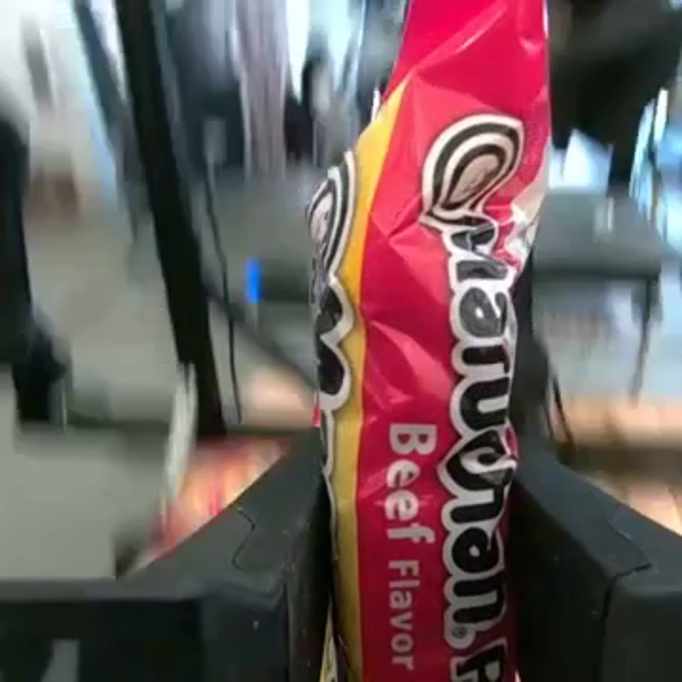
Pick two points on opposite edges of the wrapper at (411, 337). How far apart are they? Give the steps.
True span ≈ 2.7 cm
Endpoints: (315, 332), (513, 344)
Span in pixels = √((513 - 315)² + (344 - 332)²) = 198 px
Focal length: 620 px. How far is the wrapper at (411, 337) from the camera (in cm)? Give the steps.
Depth = focal length × true span / span in pixels = 620 × 2.7 / 198 = 8.5 cm
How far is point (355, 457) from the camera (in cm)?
8.4
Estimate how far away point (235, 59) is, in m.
4.047
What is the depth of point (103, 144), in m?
4.060
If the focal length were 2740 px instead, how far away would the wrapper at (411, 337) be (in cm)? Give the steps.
Depth = focal length × true span / span in pixels = 2740 × 2.7 / 198 = 37.4 cm
